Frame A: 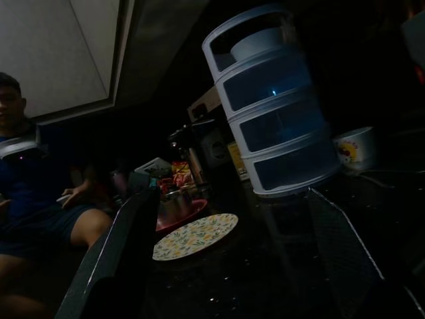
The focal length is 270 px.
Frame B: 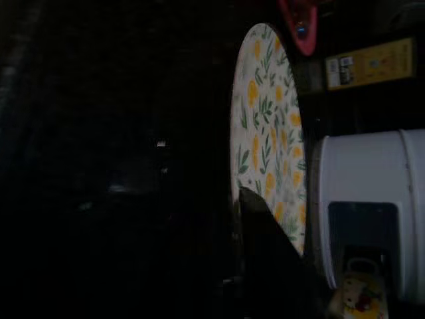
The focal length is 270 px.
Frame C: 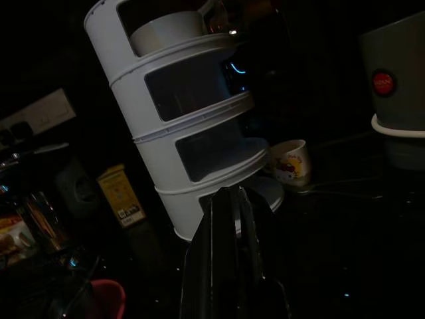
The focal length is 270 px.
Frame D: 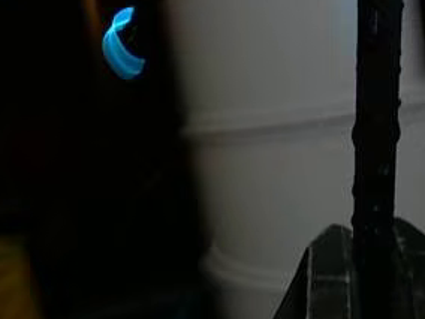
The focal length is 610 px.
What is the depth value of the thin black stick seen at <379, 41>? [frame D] Roughly 8 cm
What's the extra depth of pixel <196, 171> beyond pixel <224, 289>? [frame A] Roughly 63 cm
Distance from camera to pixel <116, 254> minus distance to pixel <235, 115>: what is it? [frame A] Roughly -59 cm
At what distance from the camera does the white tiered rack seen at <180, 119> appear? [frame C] Roughly 42 cm
